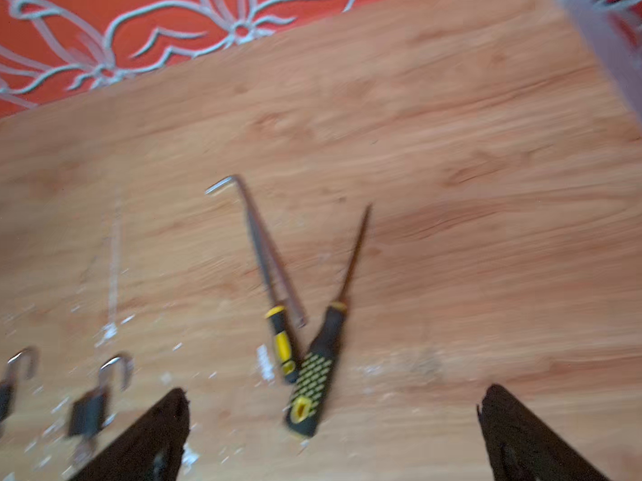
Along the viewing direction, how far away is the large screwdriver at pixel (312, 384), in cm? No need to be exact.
The large screwdriver at pixel (312, 384) sits about 23 centimeters away.

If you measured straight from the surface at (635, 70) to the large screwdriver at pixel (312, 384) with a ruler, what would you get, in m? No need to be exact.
Close to 0.46 meters.

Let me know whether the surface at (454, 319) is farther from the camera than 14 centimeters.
yes

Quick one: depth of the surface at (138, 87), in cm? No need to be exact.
46 centimeters from the camera.

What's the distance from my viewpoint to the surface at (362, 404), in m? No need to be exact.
Maybe 0.24 meters.

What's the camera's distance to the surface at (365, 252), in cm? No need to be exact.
29 centimeters from the camera.

